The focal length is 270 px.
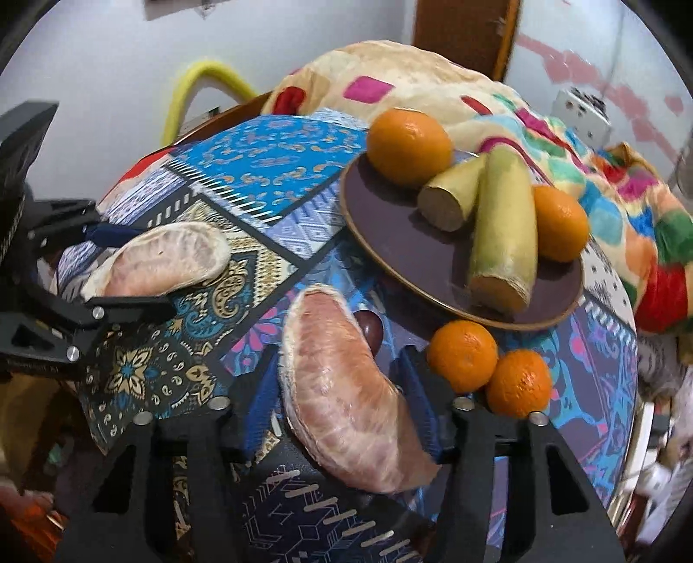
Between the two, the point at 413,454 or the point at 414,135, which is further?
the point at 414,135

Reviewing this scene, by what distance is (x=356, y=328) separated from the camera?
4.44 inches

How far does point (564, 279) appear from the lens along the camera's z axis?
138mm

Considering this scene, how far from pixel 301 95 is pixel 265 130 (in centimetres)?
36.7

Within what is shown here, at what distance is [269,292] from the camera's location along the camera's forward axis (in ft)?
0.47

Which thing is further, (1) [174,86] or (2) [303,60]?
(2) [303,60]

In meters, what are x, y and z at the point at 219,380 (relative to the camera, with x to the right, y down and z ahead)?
(-0.058, 0.045, 0.115)

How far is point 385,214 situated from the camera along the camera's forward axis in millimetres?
173

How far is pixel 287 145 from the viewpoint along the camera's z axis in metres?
0.24

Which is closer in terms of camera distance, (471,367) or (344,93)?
(471,367)

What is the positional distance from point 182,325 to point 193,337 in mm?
12

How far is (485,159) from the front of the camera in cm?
15.9

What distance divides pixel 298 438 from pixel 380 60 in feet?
2.35

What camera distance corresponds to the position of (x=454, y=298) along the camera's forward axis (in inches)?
5.02

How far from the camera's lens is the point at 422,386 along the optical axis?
8.7 cm

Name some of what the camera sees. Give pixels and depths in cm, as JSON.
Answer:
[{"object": "small dark red fruit", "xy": [370, 329], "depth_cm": 11.9}, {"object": "dark brown plate", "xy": [390, 242], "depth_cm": 15.4}]

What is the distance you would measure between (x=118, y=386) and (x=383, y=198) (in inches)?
8.26

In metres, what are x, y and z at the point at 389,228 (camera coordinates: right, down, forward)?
(0.032, -0.037, 0.165)
